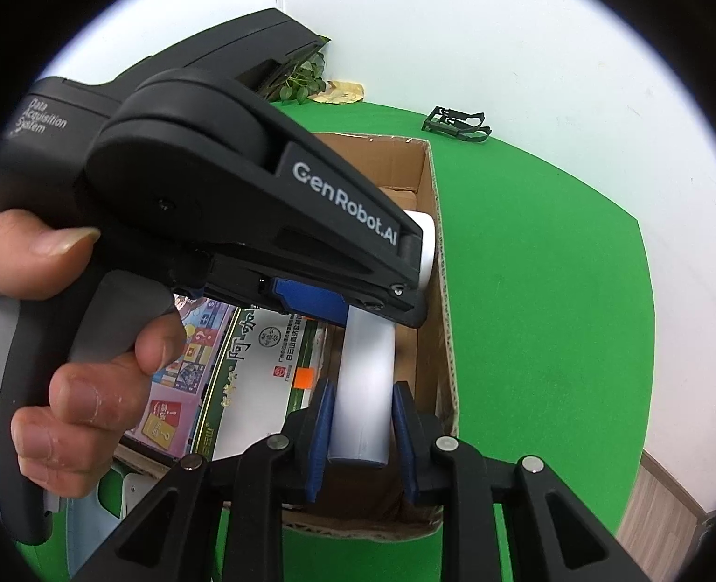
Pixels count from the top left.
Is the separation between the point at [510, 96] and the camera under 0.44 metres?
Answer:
no
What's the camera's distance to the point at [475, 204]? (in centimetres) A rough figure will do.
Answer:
40 centimetres
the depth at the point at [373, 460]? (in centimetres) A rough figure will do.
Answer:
9 centimetres
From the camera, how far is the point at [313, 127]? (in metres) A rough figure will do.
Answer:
0.72 metres
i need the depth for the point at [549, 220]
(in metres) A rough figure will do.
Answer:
0.38 metres
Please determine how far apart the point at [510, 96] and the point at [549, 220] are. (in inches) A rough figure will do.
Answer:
19 inches
